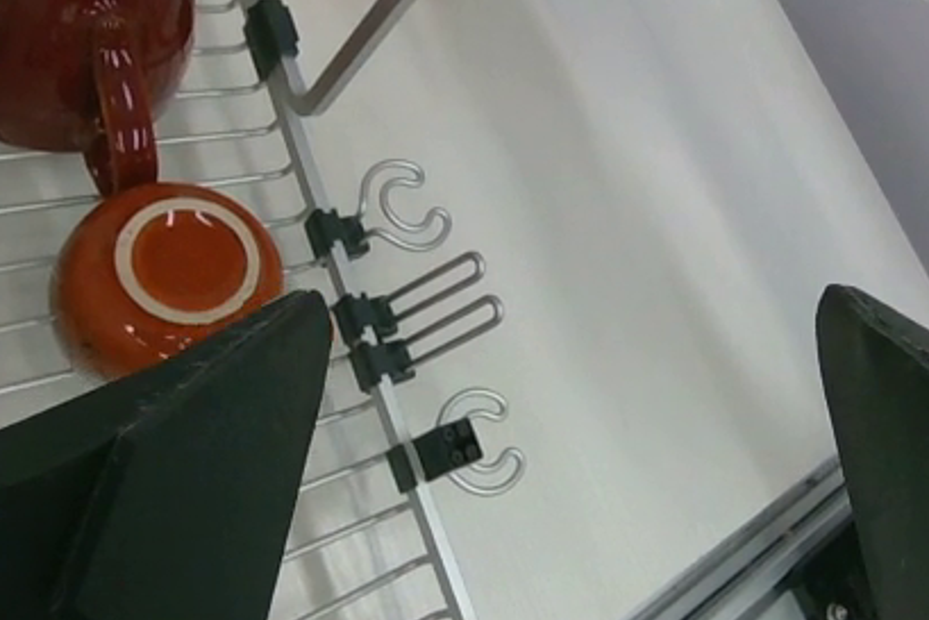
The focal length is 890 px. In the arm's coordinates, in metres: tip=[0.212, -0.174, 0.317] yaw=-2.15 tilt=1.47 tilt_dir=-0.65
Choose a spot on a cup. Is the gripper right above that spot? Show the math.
Cup: at (166, 264)
Where the gripper would land: (153, 575)
Offset right in the image ~ -0.039 m
Offset up in the image ~ 0.085 m
Image right, in the arm's axes = (cos(yaw), sin(yaw)) = (cos(-2.15), sin(-2.15)) = (-0.547, -0.837)
Image up, in the arm's axes = (-sin(yaw), cos(yaw)) = (0.837, -0.547)
Move = offset right * image right + offset up * image up = -0.039 * (-0.547, -0.837) + 0.085 * (0.837, -0.547) = (0.092, -0.014) m
New position = tip + move = (0.212, -0.174) + (0.092, -0.014) = (0.304, -0.188) m
Length of the move = sqrt(0.092**2 + (-0.014)**2) = 0.093 m
Lined up (within 0.02 m)? 0.093 >= 0.02, so no
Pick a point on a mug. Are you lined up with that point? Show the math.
Mug: at (44, 48)
Where the gripper would land: (153, 575)
Offset right in the image ~ -0.101 m
Offset up in the image ~ 0.155 m
Image right, in the arm's axes = (cos(yaw), sin(yaw)) = (cos(-2.15), sin(-2.15)) = (-0.547, -0.837)
Image up, in the arm's axes = (-sin(yaw), cos(yaw)) = (0.837, -0.547)
Move = offset right * image right + offset up * image up = -0.101 * (-0.547, -0.837) + 0.155 * (0.837, -0.547) = (0.185, 0.000) m
New position = tip + move = (0.212, -0.174) + (0.185, 0.000) = (0.397, -0.174) m
Length of the move = sqrt(0.185**2 + 0.000**2) = 0.185 m
Lined up (within 0.02 m)? 0.185 >= 0.02, so no
